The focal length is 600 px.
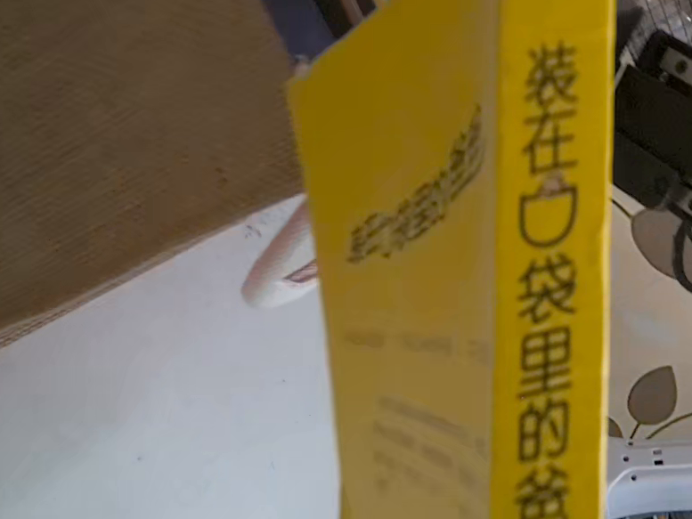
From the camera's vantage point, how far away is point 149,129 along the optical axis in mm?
253

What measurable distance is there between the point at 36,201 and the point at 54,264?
0.024m

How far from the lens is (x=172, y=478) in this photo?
0.404 metres

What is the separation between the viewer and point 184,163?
0.252 m

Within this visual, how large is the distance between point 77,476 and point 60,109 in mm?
194

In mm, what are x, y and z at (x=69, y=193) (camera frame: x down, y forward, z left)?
(-22, 274, 97)

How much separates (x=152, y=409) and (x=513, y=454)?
37.6cm

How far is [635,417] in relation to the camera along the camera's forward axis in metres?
0.787

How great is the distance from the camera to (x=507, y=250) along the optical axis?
66mm

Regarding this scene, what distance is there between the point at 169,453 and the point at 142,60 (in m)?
0.243

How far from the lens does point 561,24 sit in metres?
0.066

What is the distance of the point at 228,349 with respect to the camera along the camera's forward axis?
0.468 m

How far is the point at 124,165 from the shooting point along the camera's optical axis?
0.261m

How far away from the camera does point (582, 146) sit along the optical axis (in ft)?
0.212

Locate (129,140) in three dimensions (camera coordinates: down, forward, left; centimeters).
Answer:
(-4.0, 25.7, 7.3)

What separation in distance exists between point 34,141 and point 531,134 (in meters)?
0.242

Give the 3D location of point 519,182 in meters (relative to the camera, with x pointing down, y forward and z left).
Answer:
(-0.008, 0.066, -0.020)
